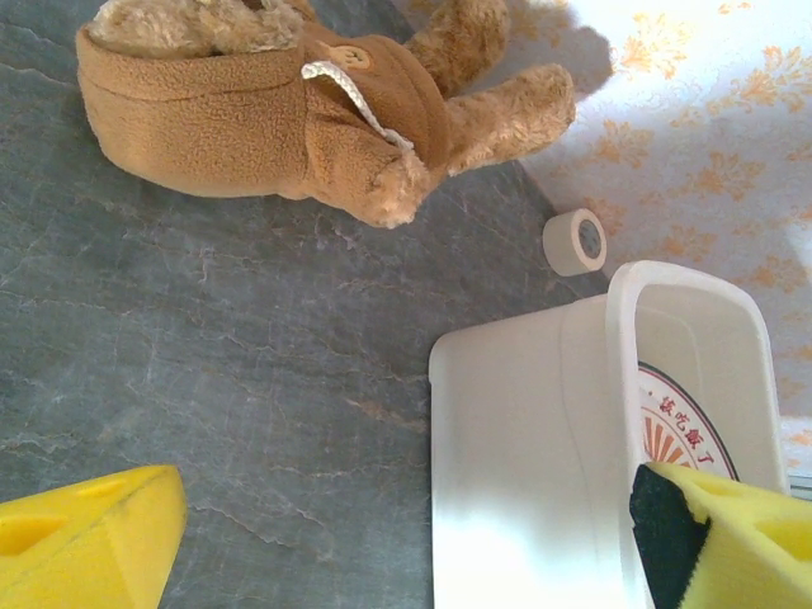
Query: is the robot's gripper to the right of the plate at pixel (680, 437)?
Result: No.
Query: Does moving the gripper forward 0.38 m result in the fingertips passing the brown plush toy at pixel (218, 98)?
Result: Yes.
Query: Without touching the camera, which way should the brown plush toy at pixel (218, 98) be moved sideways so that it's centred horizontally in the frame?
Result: right
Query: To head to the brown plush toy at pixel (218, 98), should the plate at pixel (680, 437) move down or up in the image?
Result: up
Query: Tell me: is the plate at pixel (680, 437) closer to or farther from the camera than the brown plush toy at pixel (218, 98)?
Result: farther
